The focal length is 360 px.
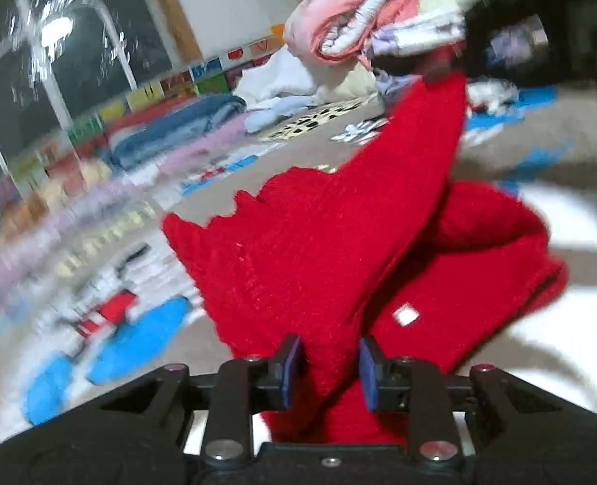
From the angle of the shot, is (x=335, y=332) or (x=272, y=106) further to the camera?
(x=272, y=106)

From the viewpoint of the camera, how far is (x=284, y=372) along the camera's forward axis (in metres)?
0.103

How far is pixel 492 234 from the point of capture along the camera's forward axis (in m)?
0.183

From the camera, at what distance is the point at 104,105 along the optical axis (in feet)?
4.882

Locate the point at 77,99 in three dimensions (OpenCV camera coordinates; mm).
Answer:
(-1107, -709, 1448)

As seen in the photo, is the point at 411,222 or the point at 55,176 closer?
the point at 411,222

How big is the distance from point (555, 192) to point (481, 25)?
0.449 ft

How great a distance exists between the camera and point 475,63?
0.667 feet

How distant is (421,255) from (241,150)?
0.819 meters

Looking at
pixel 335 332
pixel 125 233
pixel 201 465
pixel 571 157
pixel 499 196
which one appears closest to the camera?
pixel 201 465

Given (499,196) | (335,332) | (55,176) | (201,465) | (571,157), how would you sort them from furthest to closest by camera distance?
(55,176) > (571,157) > (499,196) > (335,332) > (201,465)

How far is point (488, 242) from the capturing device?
186 millimetres

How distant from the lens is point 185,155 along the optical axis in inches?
49.24

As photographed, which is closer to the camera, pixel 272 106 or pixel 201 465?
pixel 201 465

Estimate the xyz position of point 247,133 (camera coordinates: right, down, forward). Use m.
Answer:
(-0.181, -0.382, 1.221)

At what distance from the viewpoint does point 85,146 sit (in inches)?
58.50

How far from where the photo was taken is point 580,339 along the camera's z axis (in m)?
0.124

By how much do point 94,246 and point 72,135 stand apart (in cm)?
109.6

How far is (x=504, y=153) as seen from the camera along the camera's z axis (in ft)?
1.016

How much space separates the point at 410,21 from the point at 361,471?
0.710 metres

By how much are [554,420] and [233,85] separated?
194.5 cm

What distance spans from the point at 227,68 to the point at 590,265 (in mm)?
1889

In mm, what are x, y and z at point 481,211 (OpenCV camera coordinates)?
(101, -18, 183)
